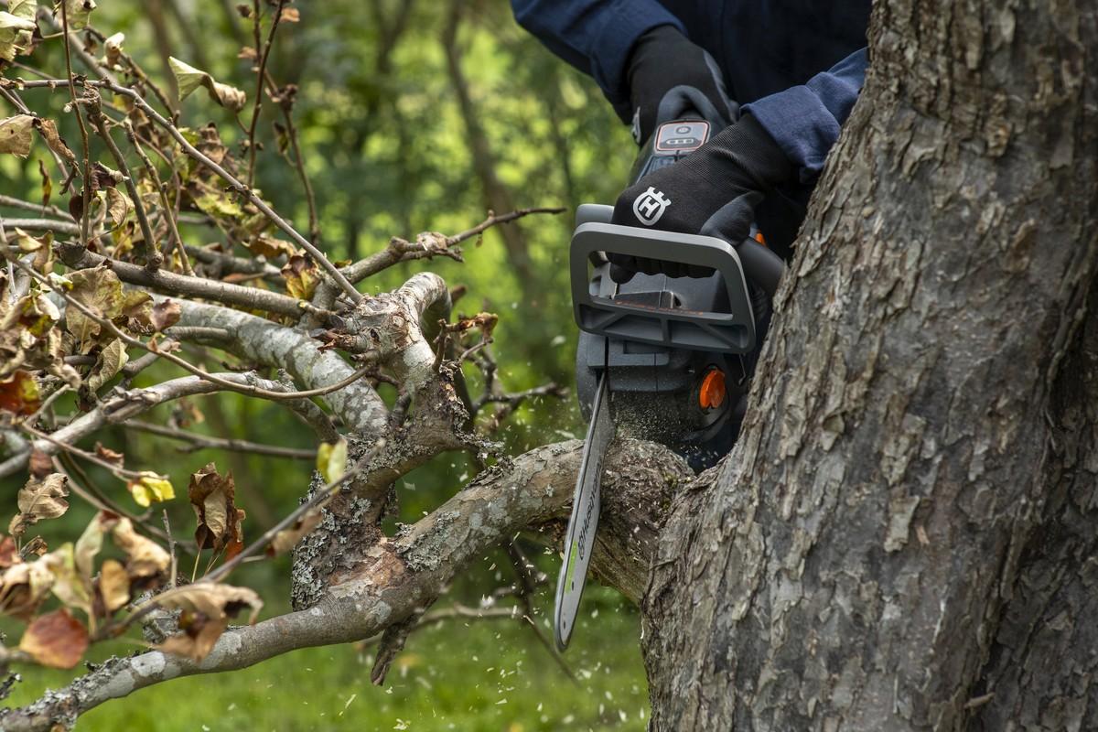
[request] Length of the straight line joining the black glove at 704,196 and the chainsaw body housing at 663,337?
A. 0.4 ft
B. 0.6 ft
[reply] A
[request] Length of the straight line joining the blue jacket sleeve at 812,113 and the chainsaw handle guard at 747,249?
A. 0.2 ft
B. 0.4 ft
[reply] B
